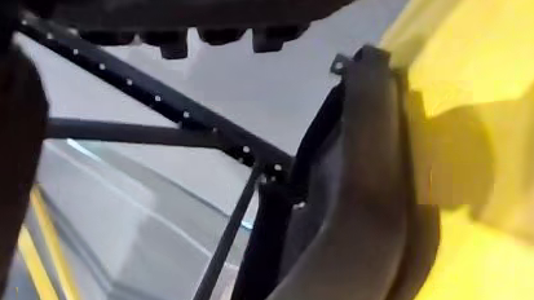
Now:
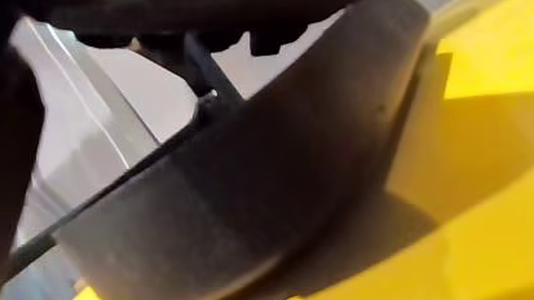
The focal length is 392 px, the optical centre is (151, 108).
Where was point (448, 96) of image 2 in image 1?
[427, 117]
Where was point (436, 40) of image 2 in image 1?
[404, 72]
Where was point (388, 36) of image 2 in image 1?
[372, 95]
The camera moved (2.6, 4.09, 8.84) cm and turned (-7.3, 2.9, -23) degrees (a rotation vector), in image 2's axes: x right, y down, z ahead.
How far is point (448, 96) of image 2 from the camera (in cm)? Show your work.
Same point in image 1: (427, 117)
Lens distortion: small
Corrected for the turn = (427, 117) rotated by (7.3, -2.9, 23) degrees = (381, 168)
Parallax in y = 168 − 96 = 72 px
Pixels from centre = 168 − 108 = 60 px
Depth = (focal length × move down − pixels from centre × move ahead) ÷ parallax = (392 × 4.09 − 60 × 8.84) ÷ 72 = (1603.28 − 530.4) ÷ 72 = 1072.88 ÷ 72 = 14.9 cm
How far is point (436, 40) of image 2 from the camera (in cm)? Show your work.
Same point in image 1: (404, 72)
Lens distortion: small
Corrected for the turn = (404, 72) rotated by (7.3, -2.9, 23) degrees = (382, 120)
Parallax in y = 120 − 40 = 80 px
Pixels from centre = 120 − 108 = 12 px
Depth = (focal length × move down − pixels from centre × move ahead) ÷ parallax = (392 × 4.09 − 12 × 8.84) ÷ 80 = (1603.28 − 106.08) ÷ 80 = 1497.2 ÷ 80 = 18.7 cm
